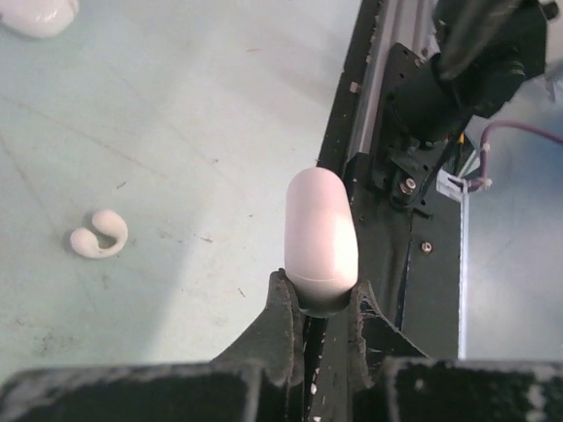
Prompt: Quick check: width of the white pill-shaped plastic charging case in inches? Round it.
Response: 1

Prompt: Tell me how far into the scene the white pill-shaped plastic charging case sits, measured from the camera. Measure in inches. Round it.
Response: 5

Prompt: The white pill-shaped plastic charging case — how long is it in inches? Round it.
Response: 2

